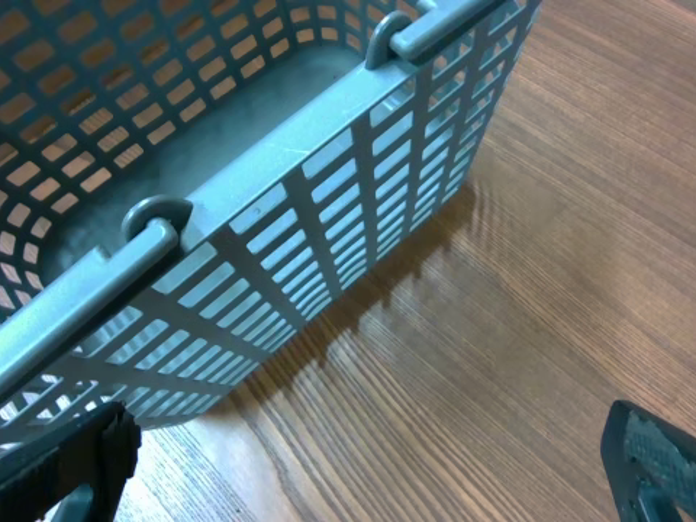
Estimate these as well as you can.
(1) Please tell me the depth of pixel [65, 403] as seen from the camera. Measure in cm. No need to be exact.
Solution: Estimated at 21 cm.
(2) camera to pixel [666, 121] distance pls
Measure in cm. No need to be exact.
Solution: Estimated at 45 cm.
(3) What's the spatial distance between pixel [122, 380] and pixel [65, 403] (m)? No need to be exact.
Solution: Roughly 0.02 m in a straight line.
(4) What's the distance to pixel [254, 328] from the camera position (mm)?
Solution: 284 mm or so.
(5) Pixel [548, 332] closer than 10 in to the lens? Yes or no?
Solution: No
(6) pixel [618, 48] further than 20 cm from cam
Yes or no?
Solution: Yes
